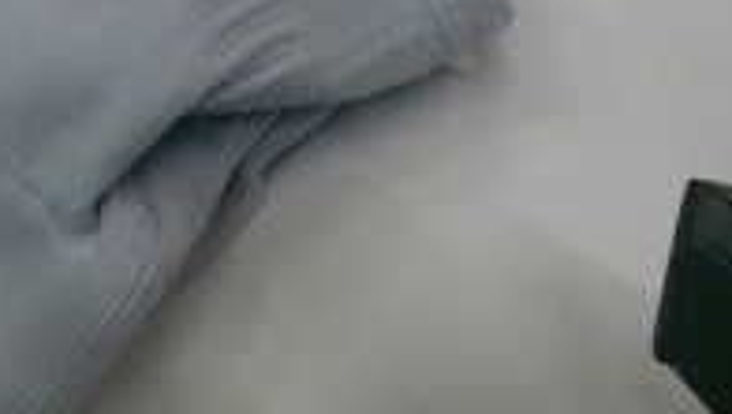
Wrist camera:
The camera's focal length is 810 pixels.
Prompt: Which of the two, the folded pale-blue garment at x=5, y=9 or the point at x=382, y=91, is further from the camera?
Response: Farther: the point at x=382, y=91

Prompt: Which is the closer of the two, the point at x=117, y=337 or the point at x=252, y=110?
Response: The point at x=117, y=337 is nearer the lens.

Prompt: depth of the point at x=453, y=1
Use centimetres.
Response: Looks like 15.8 centimetres.

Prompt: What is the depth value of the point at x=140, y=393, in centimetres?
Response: 13.0 centimetres from the camera.

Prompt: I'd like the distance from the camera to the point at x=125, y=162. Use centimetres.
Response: About 13.7 centimetres.

